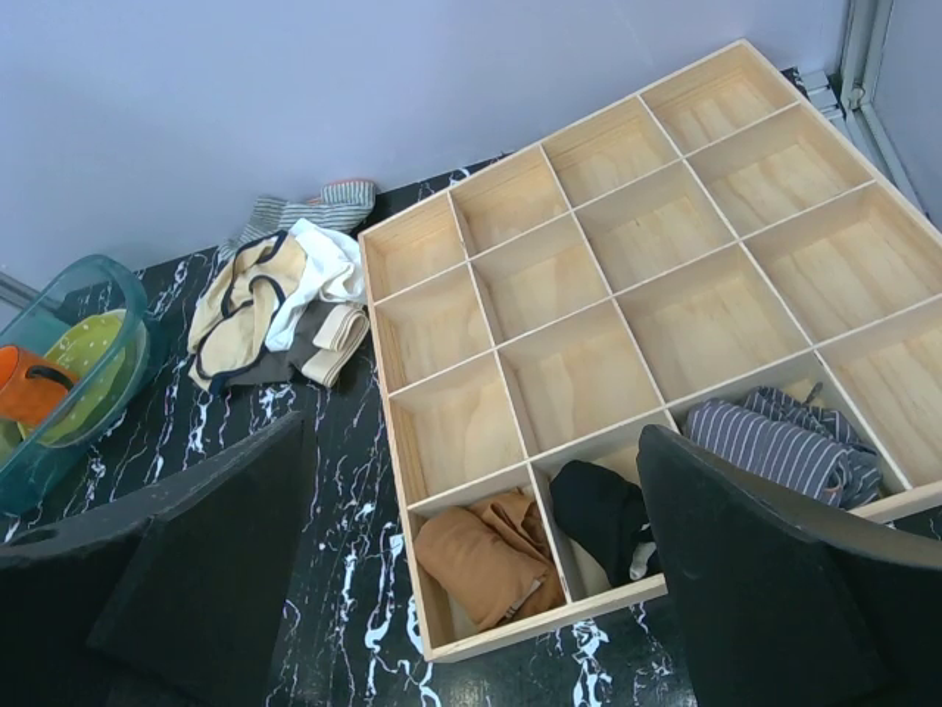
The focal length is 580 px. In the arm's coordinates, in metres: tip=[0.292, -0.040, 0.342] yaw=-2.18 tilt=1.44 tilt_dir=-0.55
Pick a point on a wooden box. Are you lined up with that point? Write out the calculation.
Wooden box: at (692, 246)
Where the gripper would land, going straight down: (647, 613)
Error right in the image ~ 0.090 m
Error up in the image ~ 0.302 m
Image right, in the arm's axes = (cos(yaw), sin(yaw)) = (cos(-2.18), sin(-2.18)) = (-0.572, -0.820)
Image up, in the arm's axes = (-sin(yaw), cos(yaw)) = (0.820, -0.572)
Move = error right * image right + error up * image up = 0.090 * (-0.572, -0.820) + 0.302 * (0.820, -0.572) = (0.196, -0.247) m
New position = tip + move = (0.292, -0.040) + (0.196, -0.247) = (0.488, -0.287) m
Distance to move = sqrt(0.196**2 + (-0.247)**2) = 0.315 m
Lined up (within 0.02 m)? 0.315 >= 0.02, so no
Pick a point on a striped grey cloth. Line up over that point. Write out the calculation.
Striped grey cloth: at (802, 448)
Where the gripper would land, going straight down: (647, 613)
Error right in the image ~ 0.118 m
Error up in the image ~ 0.080 m
Image right, in the arm's axes = (cos(yaw), sin(yaw)) = (cos(-2.18), sin(-2.18)) = (-0.572, -0.820)
Image up, in the arm's axes = (-sin(yaw), cos(yaw)) = (0.820, -0.572)
Move = error right * image right + error up * image up = 0.118 * (-0.572, -0.820) + 0.080 * (0.820, -0.572) = (-0.002, -0.143) m
New position = tip + move = (0.292, -0.040) + (-0.002, -0.143) = (0.290, -0.183) m
Distance to move = sqrt((-0.002)**2 + (-0.143)**2) = 0.143 m
Lined up before moving (within 0.02 m)? 0.143 >= 0.02, so no
